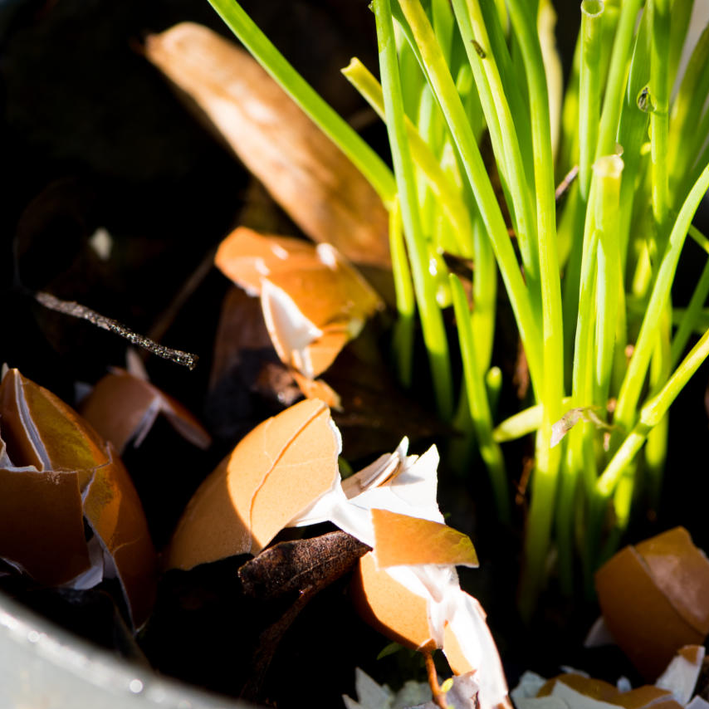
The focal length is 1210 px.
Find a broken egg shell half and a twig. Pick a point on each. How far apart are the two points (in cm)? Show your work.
Broken egg shell half: at (259, 486), depth ≈ 24.5 cm
Twig: at (113, 328), depth ≈ 25.9 cm
Offset in the image plane ≈ 4.6 cm
Depth offset = 25.9 - 24.5 = 1.4 cm
Distance = √(offset in the image plane² + depth offset²) = √(4.6² + 1.4²) = 4.8 cm
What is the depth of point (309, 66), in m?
0.369
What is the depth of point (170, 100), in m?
0.356
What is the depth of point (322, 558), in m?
0.242
